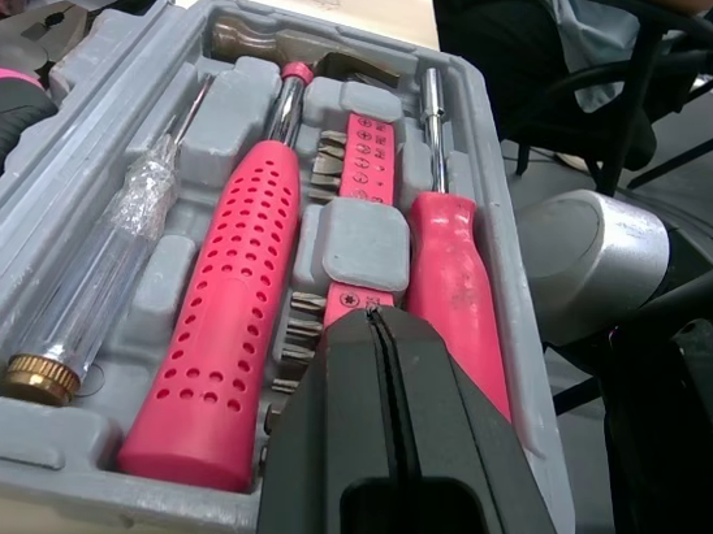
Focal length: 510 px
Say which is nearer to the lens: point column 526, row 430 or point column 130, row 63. Point column 526, row 430.
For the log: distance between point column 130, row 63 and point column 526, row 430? 162 mm.
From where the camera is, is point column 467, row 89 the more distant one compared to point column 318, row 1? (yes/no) No.
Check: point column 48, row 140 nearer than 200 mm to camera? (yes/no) Yes.
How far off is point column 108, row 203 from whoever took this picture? 124 mm.
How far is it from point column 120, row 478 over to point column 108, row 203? 70 mm.
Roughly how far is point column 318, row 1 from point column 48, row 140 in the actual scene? 202 mm.
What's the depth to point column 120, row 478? 81 mm.
